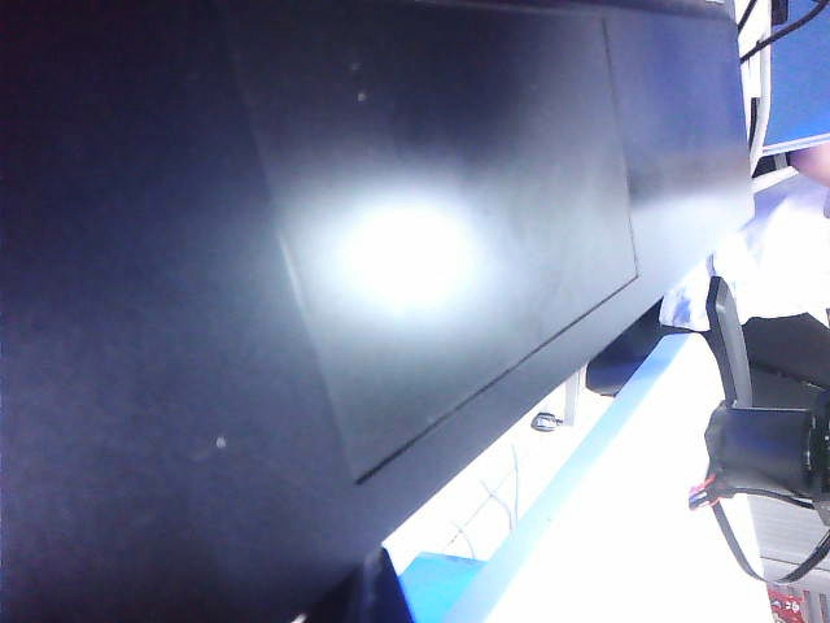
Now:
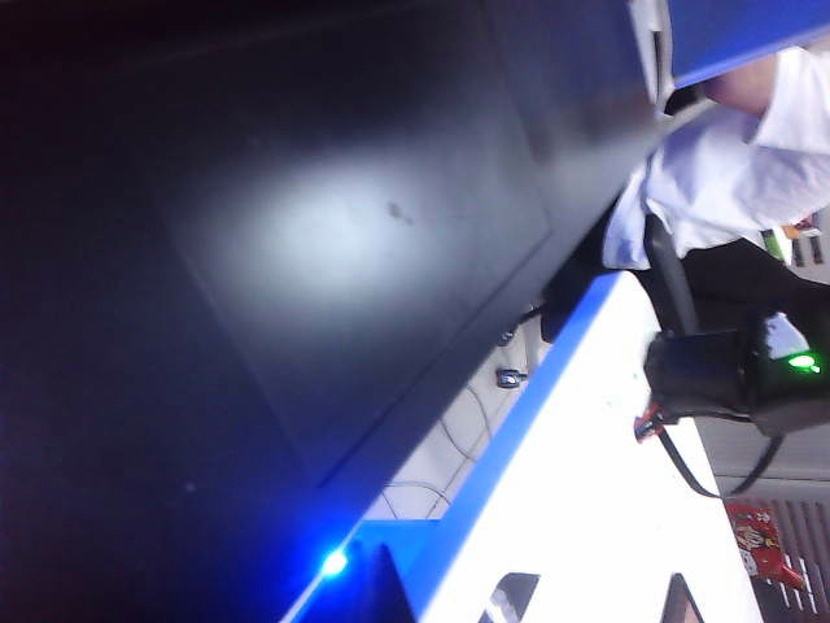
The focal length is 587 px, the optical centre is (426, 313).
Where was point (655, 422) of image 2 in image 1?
[710, 493]
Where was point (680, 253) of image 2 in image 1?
[742, 320]
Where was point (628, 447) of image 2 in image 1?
[678, 514]
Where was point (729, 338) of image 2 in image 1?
[797, 417]
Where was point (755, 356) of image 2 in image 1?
[825, 440]
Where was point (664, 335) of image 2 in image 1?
[728, 404]
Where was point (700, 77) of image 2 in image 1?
[790, 146]
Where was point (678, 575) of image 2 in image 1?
out of view
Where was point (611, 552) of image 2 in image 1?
out of view
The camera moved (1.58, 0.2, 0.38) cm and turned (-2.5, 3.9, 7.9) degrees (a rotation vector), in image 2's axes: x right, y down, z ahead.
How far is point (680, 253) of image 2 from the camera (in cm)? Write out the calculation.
Same point in image 1: (742, 320)
Lens distortion: small
Without the rotation = (742, 320) rotated by (2.5, -3.9, -7.9) degrees = (689, 255)
Shift in x = 689 - 680 = 9 px, too small to triangulate
Depth ~ 102.5 cm
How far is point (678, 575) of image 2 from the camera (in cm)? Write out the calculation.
Same point in image 1: out of view, so can't triangulate
Depth ~ 41.1 cm
